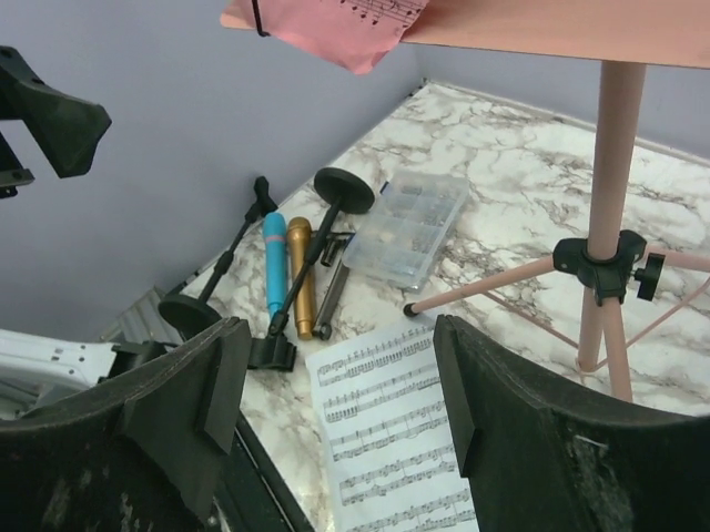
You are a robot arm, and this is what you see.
A robot ignoring depth compares the image sizes of the black bracket located at column 607, row 277 and the pink page located at column 351, row 33. Would it underestimate or overestimate the true size of the pink page located at column 351, row 33 relative to the black bracket located at column 607, row 277?
Options: overestimate | underestimate
Answer: overestimate
Tap the pink page located at column 351, row 33 on its right side, camera view. Does the pink page located at column 351, row 33 end up farther or closer, relative to the black bracket located at column 607, row 277?
Options: closer | farther
Answer: farther
Which sideways direction, right or left, would bring the gripper nearer to the black bracket located at column 607, row 277 as the camera sees it?
Options: left | right
Answer: right
If the arm drove the camera straight at either of the black bracket located at column 607, row 277 or the pink page located at column 351, row 33 at the same speed, which would leave less time to stop before impact?
Options: the black bracket | the pink page
Answer: the pink page
